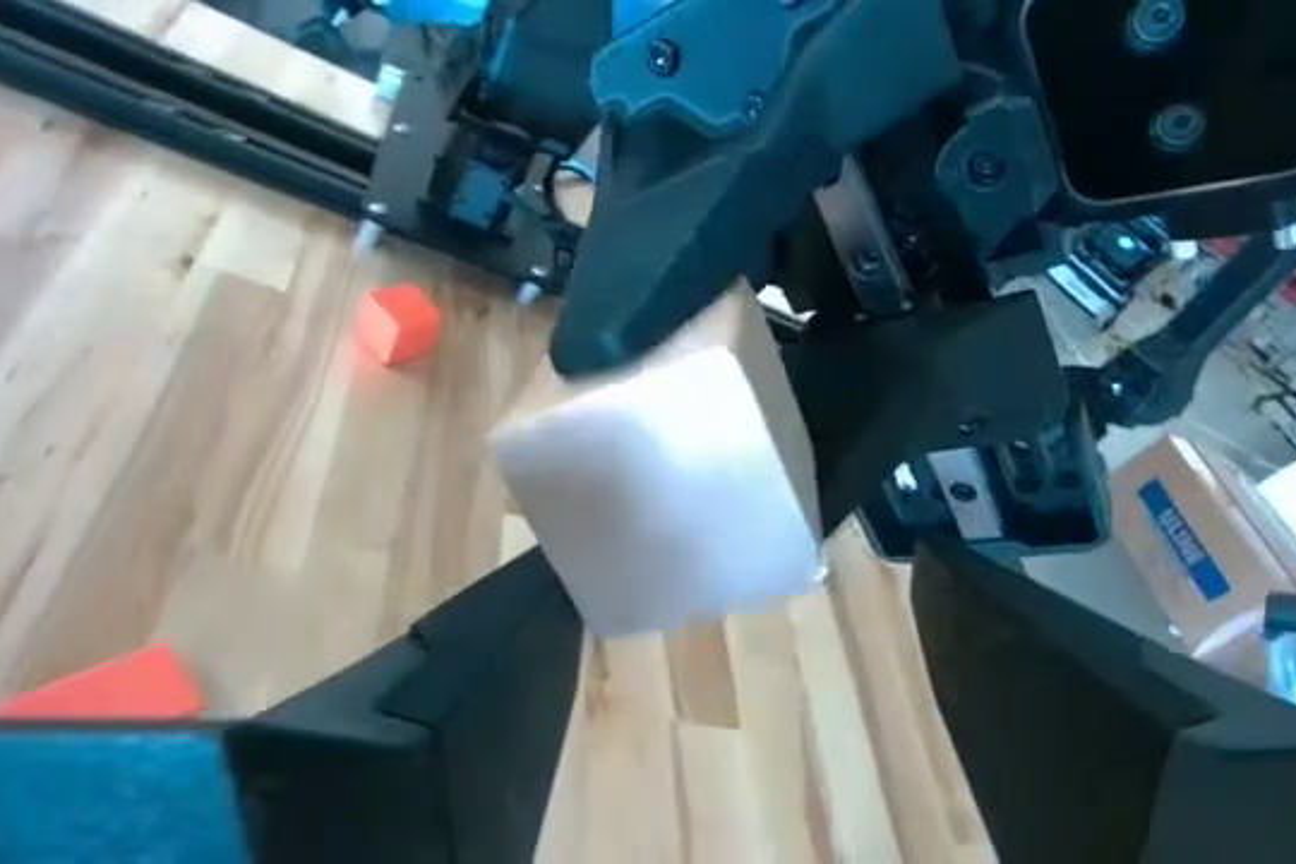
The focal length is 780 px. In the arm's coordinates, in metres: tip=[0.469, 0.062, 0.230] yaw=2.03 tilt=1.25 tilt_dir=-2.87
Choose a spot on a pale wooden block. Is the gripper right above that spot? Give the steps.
Pale wooden block: at (668, 481)
Spot straight below the gripper: (766, 574)
Error right in the picture ~ -0.022 m
Error up in the picture ~ -0.001 m
Picture right, in the arm's axes = (cos(yaw), sin(yaw)) = (cos(2.03), sin(2.03)) = (-0.443, 0.896)
Picture up, in the arm's axes = (-sin(yaw), cos(yaw)) = (-0.896, -0.443)
Move = error right * picture right + error up * picture up = -0.022 * (-0.443, 0.896) + (-0.001) * (-0.896, -0.443) = (0.011, -0.019) m
New position = tip + move = (0.469, 0.062) + (0.011, -0.019) = (0.480, 0.043) m
Length of the move = sqrt(0.011**2 + (-0.019)**2) = 0.022 m
Lined up (within 0.02 m)? 0.022 >= 0.02, so no
